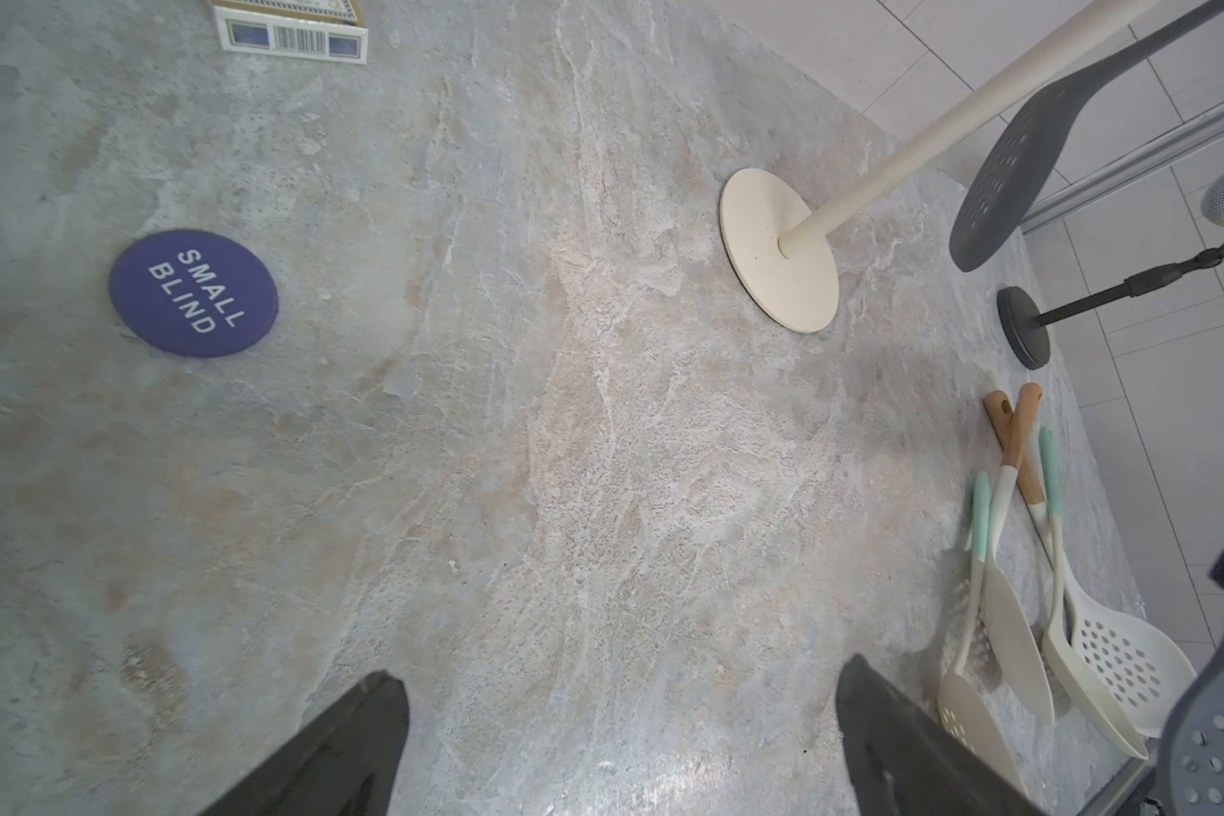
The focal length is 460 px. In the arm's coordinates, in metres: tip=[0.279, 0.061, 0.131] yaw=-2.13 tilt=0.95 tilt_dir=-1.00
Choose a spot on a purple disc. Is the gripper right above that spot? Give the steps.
Purple disc: pixel (191, 289)
Going straight down, the gripper lands at: (477, 646)
Offset right in the image: about -0.120 m
Offset up in the image: about 0.117 m
Image right, in the arm's axes = (cos(yaw), sin(yaw)) = (cos(-2.13), sin(-2.13)) = (-0.531, -0.848)
Image up, in the arm's axes = (-sin(yaw), cos(yaw)) = (0.848, -0.531)
Move = offset right * image right + offset up * image up = -0.120 * (-0.531, -0.848) + 0.117 * (0.848, -0.531) = (0.163, 0.040) m
Target = tip + move = (0.279, 0.061) + (0.163, 0.040) = (0.442, 0.101) m
Length of the move = sqrt(0.163^2 + 0.040^2) = 0.168 m
Lined up (within 0.02 m)? 0.168 >= 0.02, so no
